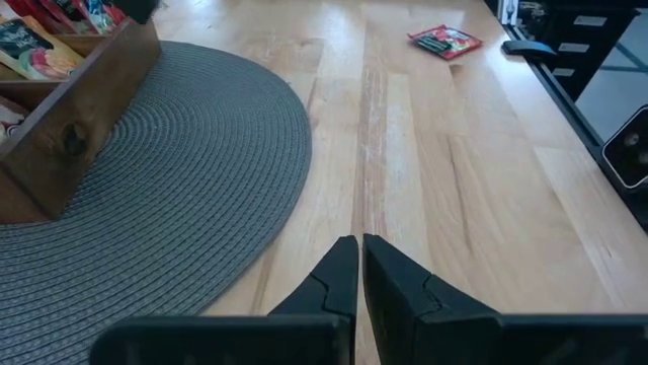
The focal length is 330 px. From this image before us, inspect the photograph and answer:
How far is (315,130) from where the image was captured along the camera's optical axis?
0.274 m

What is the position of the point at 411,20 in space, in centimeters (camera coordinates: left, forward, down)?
(-11.9, 45.8, -23.3)

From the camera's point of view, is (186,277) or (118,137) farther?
(118,137)

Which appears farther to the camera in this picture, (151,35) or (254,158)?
(151,35)

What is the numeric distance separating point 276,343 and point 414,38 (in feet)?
1.418

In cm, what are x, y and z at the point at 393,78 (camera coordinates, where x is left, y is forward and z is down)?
(-6.9, 33.8, -11.2)

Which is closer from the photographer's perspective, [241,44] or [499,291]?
[499,291]

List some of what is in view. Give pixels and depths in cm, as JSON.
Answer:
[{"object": "lone red sachet", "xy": [444, 41], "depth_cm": 39.7}]

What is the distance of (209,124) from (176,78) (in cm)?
9.1

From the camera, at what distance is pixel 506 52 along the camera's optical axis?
1.265ft

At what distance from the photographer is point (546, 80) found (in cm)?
34.5

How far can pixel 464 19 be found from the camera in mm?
469

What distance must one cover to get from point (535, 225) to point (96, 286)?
26.4cm

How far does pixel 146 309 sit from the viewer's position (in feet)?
0.554

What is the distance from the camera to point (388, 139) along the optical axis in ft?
0.878

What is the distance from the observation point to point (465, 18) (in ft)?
1.539

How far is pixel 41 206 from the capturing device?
194 mm

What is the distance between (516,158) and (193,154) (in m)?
0.251
